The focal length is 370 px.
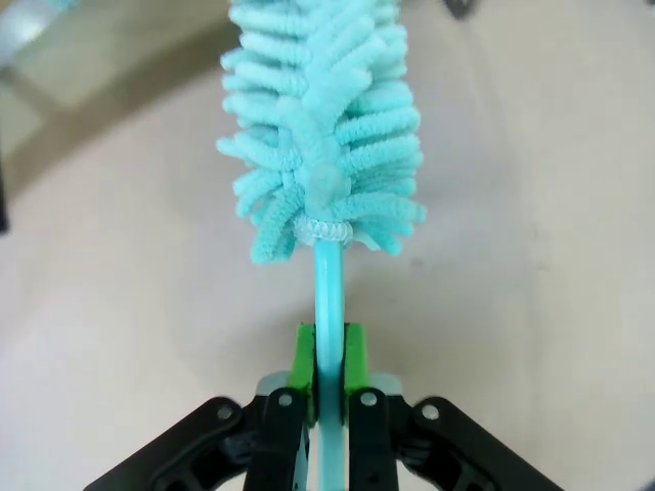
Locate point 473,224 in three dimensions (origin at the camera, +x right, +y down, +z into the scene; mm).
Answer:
(86, -17, 207)

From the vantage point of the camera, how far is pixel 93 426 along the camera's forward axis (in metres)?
0.247

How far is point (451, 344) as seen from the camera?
21.4 cm

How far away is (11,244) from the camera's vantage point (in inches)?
9.45

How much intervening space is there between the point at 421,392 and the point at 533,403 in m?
0.084

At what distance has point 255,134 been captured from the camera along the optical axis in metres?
0.116

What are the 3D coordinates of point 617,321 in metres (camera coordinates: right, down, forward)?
(0.205, 0.048, 0.201)

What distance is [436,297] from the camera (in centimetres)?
21.2

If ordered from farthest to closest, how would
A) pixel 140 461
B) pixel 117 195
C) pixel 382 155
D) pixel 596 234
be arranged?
pixel 117 195 > pixel 596 234 > pixel 382 155 > pixel 140 461

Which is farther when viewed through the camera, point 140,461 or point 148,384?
point 148,384

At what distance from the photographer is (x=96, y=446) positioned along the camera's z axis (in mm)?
250

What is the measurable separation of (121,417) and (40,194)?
191 millimetres

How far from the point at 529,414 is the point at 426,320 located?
107 millimetres

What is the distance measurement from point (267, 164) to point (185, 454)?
8.6cm

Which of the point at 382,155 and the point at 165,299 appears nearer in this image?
the point at 382,155

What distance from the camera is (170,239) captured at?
224mm

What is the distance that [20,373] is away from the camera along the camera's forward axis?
0.253 meters

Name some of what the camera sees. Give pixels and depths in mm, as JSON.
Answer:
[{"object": "duster", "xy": [322, 122], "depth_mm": 105}]
